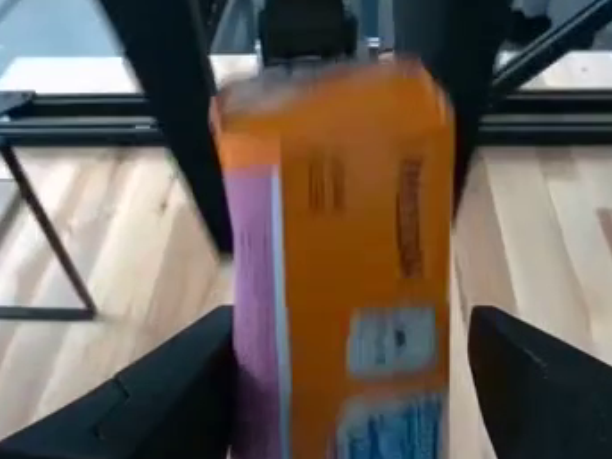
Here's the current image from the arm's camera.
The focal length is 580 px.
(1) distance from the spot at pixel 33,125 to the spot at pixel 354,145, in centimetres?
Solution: Around 64.7 cm
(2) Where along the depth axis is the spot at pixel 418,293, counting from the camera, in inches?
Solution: Around 3.2 in
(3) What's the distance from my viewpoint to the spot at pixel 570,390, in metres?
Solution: Around 0.072 m
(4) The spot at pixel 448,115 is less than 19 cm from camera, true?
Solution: Yes
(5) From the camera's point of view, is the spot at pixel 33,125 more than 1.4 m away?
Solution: No
